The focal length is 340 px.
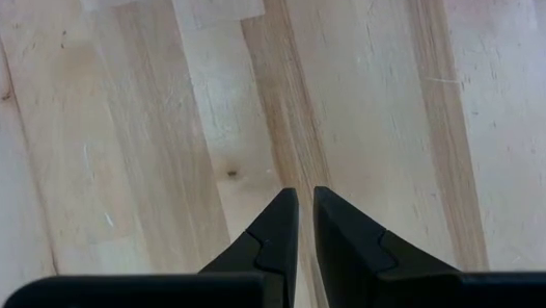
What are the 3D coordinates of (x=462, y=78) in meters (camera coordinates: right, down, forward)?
(0.096, -0.038, 0.168)

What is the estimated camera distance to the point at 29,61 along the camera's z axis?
17.0 cm

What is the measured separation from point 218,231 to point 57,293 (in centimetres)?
14.4

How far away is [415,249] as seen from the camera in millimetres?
66

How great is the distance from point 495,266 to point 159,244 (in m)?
0.179

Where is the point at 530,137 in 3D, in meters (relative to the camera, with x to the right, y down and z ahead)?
(0.133, -0.008, 0.171)

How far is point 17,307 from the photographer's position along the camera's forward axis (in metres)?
0.037

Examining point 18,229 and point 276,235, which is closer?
point 276,235

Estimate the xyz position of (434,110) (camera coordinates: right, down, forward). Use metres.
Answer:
(0.082, -0.022, 0.170)

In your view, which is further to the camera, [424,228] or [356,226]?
[424,228]

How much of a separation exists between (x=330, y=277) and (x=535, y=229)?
15.4cm

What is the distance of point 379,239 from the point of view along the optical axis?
70 mm

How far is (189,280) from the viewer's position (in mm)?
36

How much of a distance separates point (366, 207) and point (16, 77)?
0.190m

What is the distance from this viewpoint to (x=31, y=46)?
16.9 centimetres

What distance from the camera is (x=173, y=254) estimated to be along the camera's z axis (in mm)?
179

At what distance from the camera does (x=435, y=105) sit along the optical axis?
0.170 m

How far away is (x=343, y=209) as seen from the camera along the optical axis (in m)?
0.087

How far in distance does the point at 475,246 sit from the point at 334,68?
0.393 ft

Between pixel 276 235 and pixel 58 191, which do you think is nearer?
pixel 276 235

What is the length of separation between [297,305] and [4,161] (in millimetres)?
170
